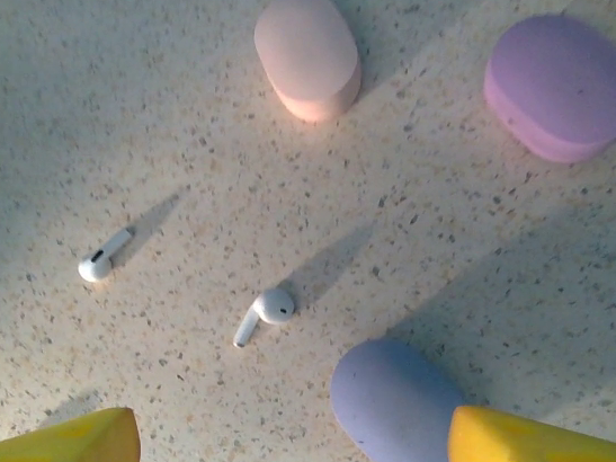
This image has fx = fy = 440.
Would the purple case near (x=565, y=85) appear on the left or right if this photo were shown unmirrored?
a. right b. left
a
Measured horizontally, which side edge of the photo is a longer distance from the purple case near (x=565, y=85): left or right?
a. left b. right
a
